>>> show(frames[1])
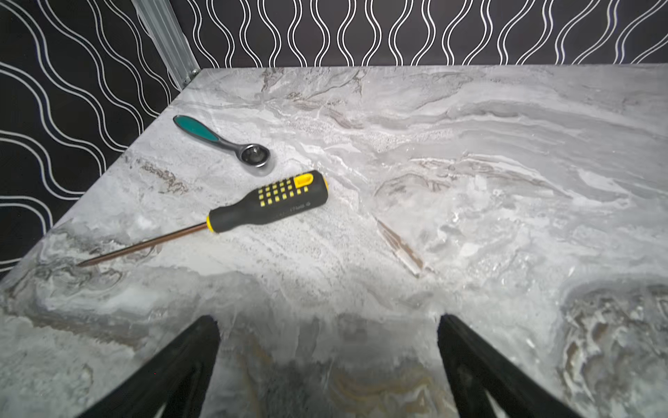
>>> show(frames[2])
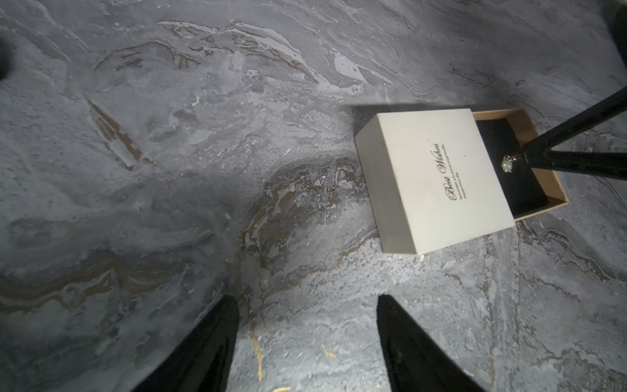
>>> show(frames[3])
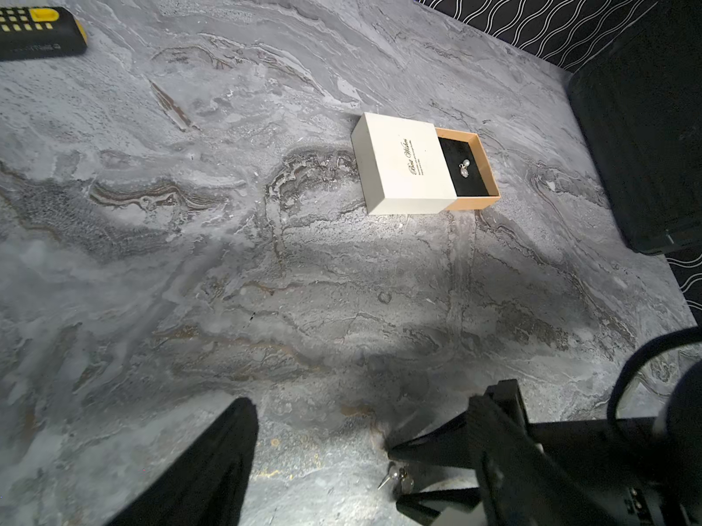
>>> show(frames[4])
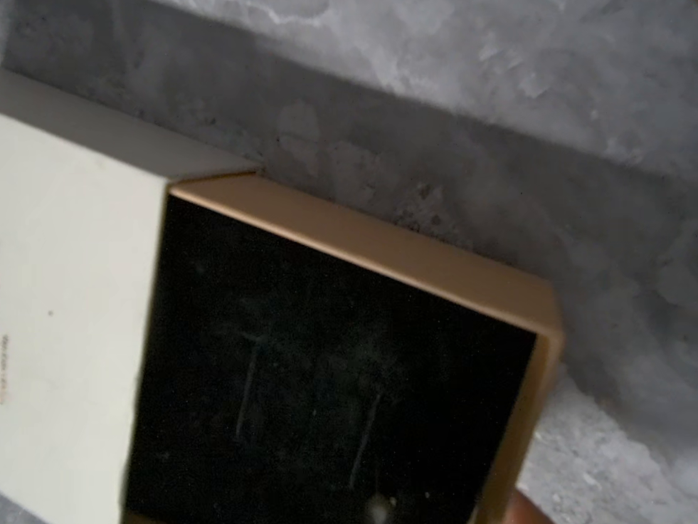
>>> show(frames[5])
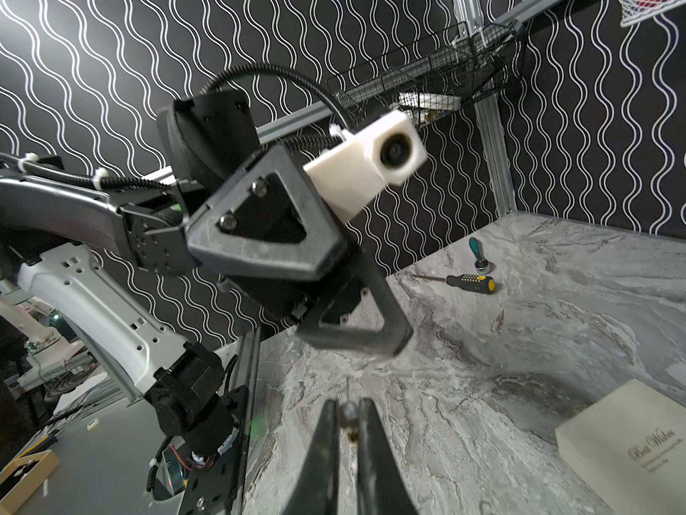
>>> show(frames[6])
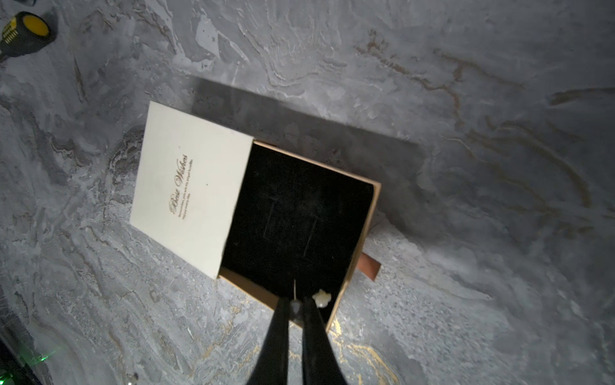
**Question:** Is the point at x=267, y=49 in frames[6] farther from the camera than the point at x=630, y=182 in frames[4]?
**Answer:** yep

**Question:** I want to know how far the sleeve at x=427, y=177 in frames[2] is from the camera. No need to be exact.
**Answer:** 15 cm

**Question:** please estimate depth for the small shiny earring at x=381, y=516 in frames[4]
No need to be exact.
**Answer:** 9 cm

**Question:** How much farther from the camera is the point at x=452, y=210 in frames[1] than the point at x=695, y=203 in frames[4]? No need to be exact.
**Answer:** 10 cm

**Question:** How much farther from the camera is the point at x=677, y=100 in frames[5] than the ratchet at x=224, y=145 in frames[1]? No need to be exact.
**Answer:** 14 cm

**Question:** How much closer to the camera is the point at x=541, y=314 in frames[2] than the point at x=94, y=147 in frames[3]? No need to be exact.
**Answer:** 3 cm

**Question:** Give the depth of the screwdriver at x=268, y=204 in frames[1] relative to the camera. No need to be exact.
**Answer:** 18 cm

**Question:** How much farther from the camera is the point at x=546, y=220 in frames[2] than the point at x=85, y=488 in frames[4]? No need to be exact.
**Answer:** 10 cm

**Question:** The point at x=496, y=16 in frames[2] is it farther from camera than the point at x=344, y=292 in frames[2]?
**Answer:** yep

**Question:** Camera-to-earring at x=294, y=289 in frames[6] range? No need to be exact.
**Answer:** 13 cm

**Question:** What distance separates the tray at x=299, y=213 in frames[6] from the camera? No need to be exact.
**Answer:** 13 cm

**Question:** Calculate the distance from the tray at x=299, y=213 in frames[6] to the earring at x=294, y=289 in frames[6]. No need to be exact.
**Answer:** 4 cm

